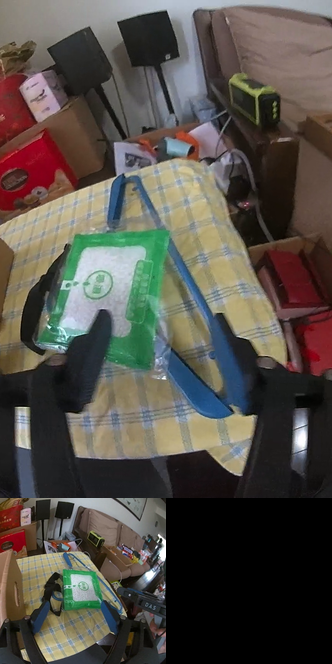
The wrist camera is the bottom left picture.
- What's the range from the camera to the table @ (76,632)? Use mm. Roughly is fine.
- About 175 millimetres.
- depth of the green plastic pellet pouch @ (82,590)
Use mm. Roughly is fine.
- About 225 millimetres.
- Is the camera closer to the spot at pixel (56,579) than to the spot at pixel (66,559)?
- Yes.
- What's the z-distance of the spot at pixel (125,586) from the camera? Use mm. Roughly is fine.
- About 1326 millimetres.
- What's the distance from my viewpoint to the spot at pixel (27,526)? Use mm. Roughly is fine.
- About 403 millimetres.
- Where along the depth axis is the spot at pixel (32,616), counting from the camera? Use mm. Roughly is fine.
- About 65 millimetres.
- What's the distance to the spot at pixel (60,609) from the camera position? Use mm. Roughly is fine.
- About 202 millimetres.
